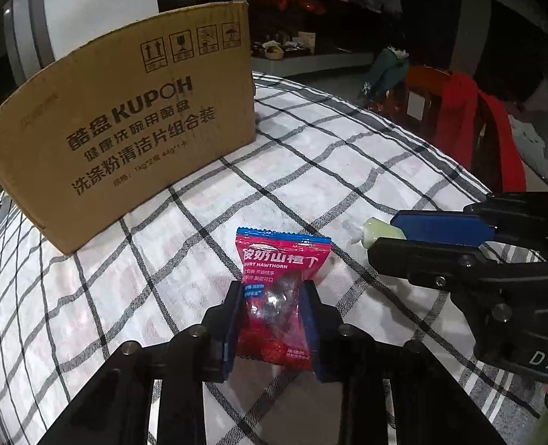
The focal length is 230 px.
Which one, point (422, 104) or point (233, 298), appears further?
point (422, 104)

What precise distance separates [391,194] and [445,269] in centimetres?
13.6

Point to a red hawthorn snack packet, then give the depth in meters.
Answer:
(280, 269), 0.118 meters

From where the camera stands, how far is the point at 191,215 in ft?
0.590

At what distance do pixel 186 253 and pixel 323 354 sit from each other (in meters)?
0.122

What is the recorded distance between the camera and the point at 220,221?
0.576ft

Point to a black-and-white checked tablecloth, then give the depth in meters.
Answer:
(349, 168), 0.211 meters

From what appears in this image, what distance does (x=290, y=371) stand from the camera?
0.358 feet

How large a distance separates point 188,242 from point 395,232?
13.8 centimetres

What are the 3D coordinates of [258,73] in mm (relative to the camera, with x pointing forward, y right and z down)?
(407, -31, -308)

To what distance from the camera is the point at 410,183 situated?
200mm

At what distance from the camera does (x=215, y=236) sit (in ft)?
0.547

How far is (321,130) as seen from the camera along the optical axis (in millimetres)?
257

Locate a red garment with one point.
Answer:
(459, 120)

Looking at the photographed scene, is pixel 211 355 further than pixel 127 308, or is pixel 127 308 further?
pixel 127 308

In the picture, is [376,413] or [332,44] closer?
[376,413]

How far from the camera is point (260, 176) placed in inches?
8.10

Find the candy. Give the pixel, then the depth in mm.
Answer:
(378, 232), 108 mm

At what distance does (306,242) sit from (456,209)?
0.574 feet

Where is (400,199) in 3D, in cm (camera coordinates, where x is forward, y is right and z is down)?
(18.6, 11.4, -2.1)

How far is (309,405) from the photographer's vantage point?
9.6cm
